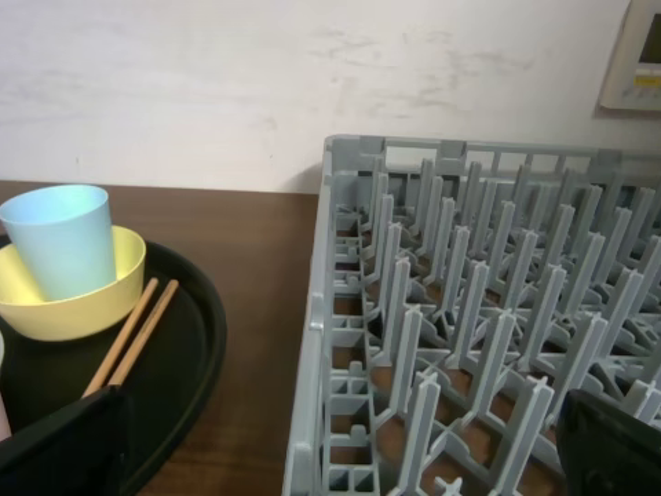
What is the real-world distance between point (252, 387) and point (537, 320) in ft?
0.688

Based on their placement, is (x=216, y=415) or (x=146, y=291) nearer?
(x=216, y=415)

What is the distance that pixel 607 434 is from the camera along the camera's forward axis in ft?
0.249

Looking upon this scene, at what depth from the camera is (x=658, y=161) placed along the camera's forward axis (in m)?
0.508

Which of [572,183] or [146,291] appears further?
[572,183]

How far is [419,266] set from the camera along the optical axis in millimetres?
454

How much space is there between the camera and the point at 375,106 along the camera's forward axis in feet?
1.885

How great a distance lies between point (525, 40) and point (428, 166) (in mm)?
197

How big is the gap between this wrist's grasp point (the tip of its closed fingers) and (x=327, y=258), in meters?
0.196

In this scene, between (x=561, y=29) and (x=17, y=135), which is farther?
(x=17, y=135)

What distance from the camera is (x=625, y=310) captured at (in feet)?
1.038

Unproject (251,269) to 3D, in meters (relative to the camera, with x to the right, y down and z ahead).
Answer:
(-0.081, 0.022, 0.461)

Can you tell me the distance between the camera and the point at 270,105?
576 millimetres

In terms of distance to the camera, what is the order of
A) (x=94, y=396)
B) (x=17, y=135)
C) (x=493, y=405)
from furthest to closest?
1. (x=17, y=135)
2. (x=493, y=405)
3. (x=94, y=396)

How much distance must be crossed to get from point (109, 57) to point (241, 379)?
0.446m

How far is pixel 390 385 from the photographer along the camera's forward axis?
1.024 feet

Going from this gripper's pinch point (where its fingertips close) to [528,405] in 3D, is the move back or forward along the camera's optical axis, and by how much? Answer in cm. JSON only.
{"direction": "forward", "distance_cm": 10.9}

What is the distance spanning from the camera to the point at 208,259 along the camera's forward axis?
1.556 ft

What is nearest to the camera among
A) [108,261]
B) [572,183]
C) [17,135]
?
[108,261]

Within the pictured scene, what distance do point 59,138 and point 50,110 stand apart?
37mm

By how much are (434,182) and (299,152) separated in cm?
19.3

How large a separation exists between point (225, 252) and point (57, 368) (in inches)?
7.82

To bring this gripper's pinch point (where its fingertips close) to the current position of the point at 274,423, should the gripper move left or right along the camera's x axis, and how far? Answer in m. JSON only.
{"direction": "left", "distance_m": 0.039}

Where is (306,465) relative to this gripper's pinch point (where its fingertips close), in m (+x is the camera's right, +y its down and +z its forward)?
(-0.011, 0.042, 0.063)

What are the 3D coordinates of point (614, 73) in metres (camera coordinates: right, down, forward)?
(0.354, -0.217, 0.541)

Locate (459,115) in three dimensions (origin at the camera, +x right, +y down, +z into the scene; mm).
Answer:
(168, -174, 577)

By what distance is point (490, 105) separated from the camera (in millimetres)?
570
